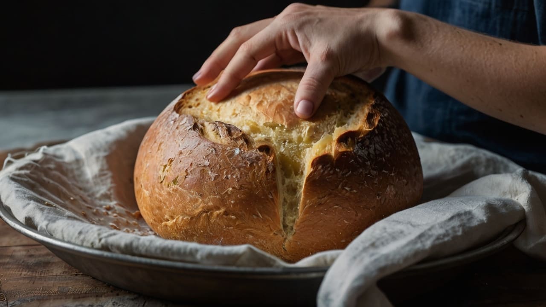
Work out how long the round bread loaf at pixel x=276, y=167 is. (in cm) It comes to about 23.5 centimeters.
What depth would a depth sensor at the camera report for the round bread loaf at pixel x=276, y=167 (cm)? Roughly 67.9 centimeters.
